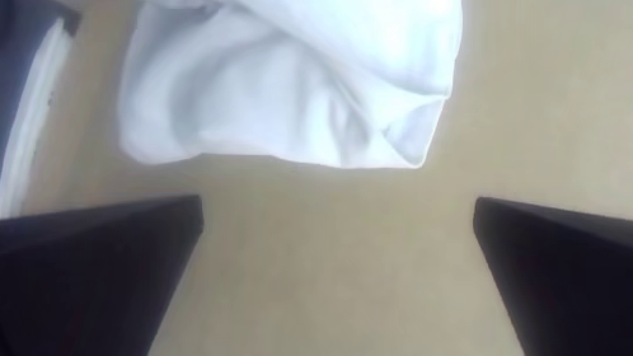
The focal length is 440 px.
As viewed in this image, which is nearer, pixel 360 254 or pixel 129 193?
pixel 360 254

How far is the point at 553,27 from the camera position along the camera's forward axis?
0.664ft

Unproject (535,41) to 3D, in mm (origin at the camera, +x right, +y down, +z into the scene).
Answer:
(120, -71, 208)

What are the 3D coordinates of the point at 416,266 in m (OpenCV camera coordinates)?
(0.052, 0.049, 0.228)

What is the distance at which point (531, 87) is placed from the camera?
0.676ft

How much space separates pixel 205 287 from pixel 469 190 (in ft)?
0.70

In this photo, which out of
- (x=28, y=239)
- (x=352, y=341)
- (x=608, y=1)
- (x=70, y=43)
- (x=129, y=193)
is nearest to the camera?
(x=28, y=239)

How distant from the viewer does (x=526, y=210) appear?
0.271 ft

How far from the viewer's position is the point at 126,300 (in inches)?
3.09

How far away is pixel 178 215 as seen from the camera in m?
0.10

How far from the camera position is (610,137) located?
0.576ft

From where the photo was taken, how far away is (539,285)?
7.8cm

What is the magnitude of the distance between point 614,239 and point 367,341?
7.80 inches

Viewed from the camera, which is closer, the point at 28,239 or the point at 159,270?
the point at 28,239

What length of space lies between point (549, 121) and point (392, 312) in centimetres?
13.0

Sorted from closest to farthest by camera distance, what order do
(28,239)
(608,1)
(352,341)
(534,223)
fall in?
(28,239) → (534,223) → (608,1) → (352,341)

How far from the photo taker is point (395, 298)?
0.757 feet

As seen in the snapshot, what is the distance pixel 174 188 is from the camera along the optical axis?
0.38m

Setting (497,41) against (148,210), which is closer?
(148,210)

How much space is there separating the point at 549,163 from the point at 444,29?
105 millimetres

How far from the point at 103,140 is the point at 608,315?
1.817 ft

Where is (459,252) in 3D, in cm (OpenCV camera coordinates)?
(7.2, 4.0, 21.5)

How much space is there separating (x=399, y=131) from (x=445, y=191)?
0.145 ft
